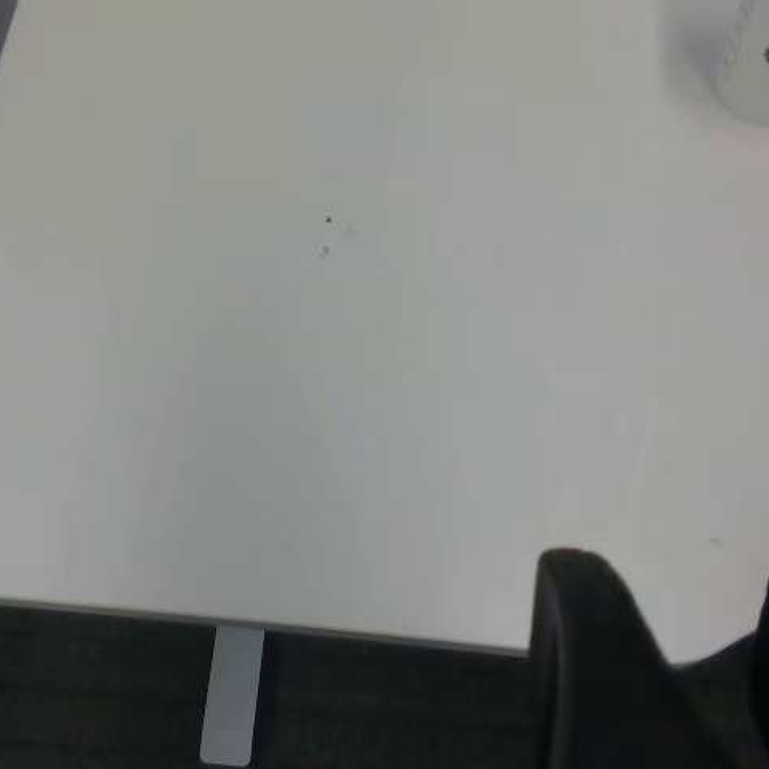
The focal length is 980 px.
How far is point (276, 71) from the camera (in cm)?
61.6
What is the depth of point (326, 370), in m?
0.53
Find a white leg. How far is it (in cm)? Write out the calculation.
Pixel: (226, 740)
Opposite edges: (206, 693), (256, 699)
Span in pixels = sqrt((256 - 206)**2 + (699 - 693)**2) = 50 px
Physical span ~ 6.5 cm
Depth = focal length * physical span / span in pixels = 980 * 6.5 / 50 = 127.4 cm
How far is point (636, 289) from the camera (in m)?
0.54
